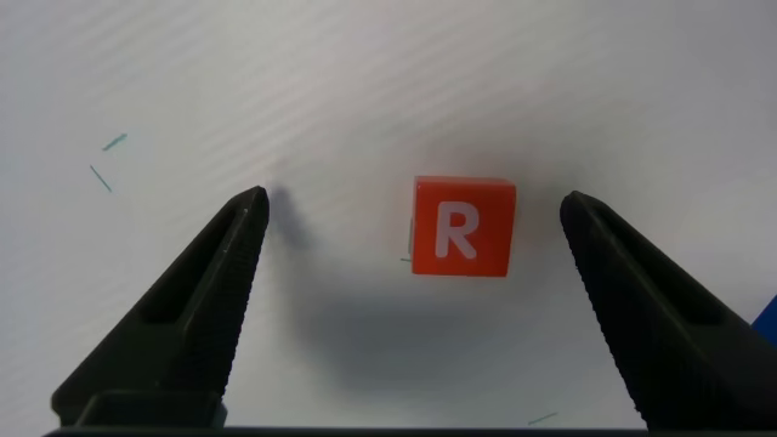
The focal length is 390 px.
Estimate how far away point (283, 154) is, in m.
0.128
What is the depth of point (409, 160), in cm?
12.7
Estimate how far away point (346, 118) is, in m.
0.124
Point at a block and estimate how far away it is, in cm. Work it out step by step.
Location: (465, 205)
Endpoints: (461, 274), (466, 177)
Size in the image = √((466 - 461)² + (274 - 177)²) = 97 px
Physical size ≈ 2.9 cm
Depth = focal length × physical size / size in the image = 390 × 2.9 / 97 = 11.7 cm
